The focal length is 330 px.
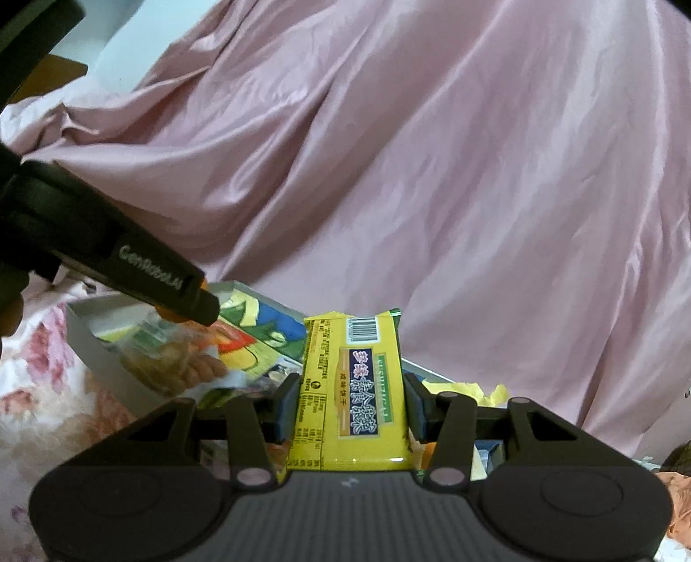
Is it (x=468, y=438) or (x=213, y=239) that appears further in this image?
(x=213, y=239)

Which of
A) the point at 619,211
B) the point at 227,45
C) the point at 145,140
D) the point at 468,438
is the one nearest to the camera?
the point at 468,438

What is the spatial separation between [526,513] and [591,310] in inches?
19.60

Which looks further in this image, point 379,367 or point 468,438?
point 379,367

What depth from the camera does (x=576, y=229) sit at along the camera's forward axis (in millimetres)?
367

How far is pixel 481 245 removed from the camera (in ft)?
1.320

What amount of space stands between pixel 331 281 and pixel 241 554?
17.99 inches

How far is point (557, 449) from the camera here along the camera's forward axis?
55 mm

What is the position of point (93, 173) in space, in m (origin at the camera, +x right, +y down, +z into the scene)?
(-0.288, -0.129, 0.281)

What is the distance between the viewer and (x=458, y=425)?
7.4cm

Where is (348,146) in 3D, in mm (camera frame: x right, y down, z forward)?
(3, -181, 416)

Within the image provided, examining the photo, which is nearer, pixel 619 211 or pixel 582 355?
pixel 619 211

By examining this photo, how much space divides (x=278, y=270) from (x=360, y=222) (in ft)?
0.477

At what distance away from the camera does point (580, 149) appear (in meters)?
0.332

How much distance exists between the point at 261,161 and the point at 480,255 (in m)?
0.304

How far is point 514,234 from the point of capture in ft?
1.260

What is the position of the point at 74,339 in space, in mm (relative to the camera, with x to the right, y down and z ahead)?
(-214, 42, 191)

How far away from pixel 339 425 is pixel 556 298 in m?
0.417

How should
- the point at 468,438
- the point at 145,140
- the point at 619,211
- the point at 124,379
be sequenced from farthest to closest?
the point at 145,140 → the point at 619,211 → the point at 124,379 → the point at 468,438

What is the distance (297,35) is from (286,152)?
243 mm

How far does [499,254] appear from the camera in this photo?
39.5 centimetres

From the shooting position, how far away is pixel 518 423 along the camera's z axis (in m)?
0.071

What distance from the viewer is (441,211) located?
44.0cm
